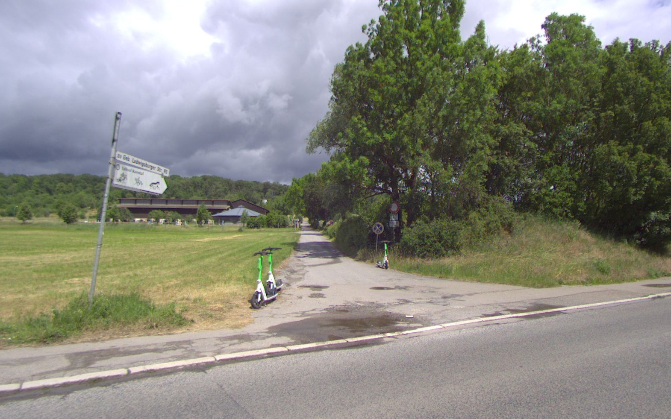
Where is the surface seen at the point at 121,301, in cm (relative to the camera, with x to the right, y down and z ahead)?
(-364, 150, 701)

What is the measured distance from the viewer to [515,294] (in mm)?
10570

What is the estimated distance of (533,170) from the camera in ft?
68.3

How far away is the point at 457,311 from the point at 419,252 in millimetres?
9306

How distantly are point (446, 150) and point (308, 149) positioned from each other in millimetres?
15527

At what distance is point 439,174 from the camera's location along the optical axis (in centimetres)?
1793

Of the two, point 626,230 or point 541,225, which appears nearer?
point 541,225

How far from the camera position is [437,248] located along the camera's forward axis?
17526 millimetres

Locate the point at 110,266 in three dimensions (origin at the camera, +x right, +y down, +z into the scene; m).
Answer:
(-8.26, 2.02, 15.17)

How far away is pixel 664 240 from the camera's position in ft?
69.7

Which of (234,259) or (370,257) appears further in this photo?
(370,257)

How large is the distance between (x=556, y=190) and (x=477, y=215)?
3.89 m

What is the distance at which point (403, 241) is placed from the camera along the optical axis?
1877 centimetres

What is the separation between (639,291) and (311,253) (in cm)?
1690

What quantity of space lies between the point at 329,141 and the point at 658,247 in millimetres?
20602

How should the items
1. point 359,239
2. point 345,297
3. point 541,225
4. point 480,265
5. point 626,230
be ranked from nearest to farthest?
point 345,297 < point 480,265 < point 541,225 < point 626,230 < point 359,239

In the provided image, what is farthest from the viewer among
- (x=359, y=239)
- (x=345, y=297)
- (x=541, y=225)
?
(x=359, y=239)

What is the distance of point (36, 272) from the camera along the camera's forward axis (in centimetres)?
1308

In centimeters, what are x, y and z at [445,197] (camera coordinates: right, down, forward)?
(537, -58, 2081)

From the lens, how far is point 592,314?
26.9 feet

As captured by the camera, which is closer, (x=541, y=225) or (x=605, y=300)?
(x=605, y=300)

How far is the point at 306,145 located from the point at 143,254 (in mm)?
15983

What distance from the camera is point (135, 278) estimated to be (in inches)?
469
